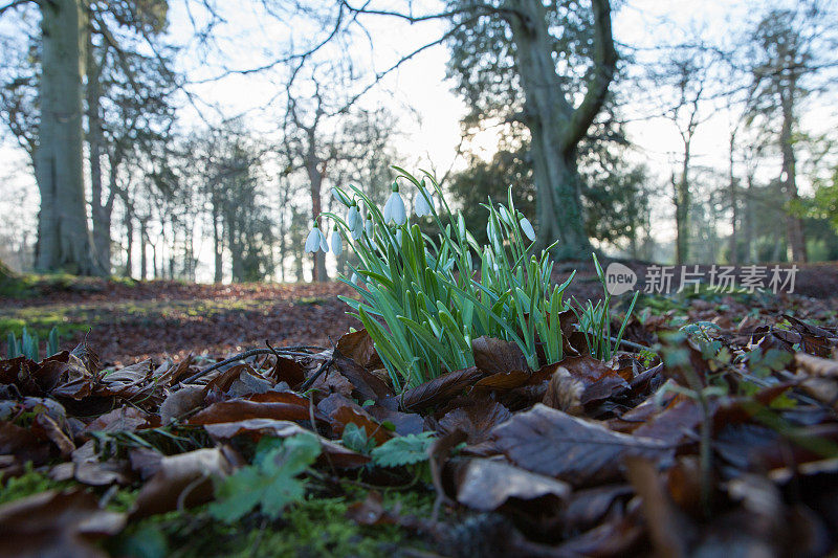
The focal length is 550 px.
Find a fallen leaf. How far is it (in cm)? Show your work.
Location: (568, 446)
Edges: (492, 436), (662, 456)
Size in pixels = sqrt((662 - 492)**2 + (456 - 436)**2) = 171 px
True size ~ 7.5 cm
Depth = focal length * true size / size in pixels = 550 * 7.5 / 171 = 24.1 cm
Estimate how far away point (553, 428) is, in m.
0.253
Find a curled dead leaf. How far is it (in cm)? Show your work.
Location: (504, 485)
Edges: (458, 484), (569, 487)
Size in pixels = sqrt((569 - 458)**2 + (487 - 484)**2) = 111 px
True size ~ 4.6 cm
Depth = focal length * true size / size in pixels = 550 * 4.6 / 111 = 22.8 cm
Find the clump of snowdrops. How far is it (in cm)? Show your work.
Location: (442, 281)
Edges: (314, 226), (559, 331)
Size in pixels = sqrt((559 - 314)**2 + (331 - 226)**2) = 267 px
True size ~ 19.5 cm
Depth = focal length * true size / size in pixels = 550 * 19.5 / 267 = 40.2 cm
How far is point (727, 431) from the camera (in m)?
0.232
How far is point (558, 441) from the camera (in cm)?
24.7
